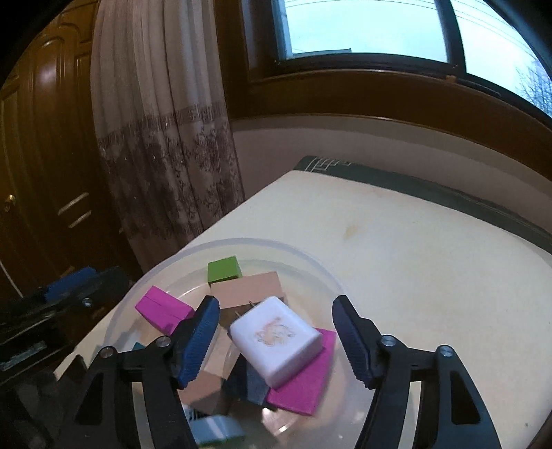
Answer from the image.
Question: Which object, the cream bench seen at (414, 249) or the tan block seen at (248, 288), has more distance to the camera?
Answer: The cream bench.

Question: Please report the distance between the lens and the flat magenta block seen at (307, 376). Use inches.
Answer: 4.4 in.

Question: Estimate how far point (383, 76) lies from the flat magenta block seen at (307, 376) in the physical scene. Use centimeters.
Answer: 48.8 cm.

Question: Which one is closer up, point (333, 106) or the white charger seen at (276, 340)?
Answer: The white charger seen at (276, 340).

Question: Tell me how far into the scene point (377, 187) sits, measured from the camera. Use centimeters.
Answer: 34.7 cm.

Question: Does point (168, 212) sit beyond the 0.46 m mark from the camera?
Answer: Yes.

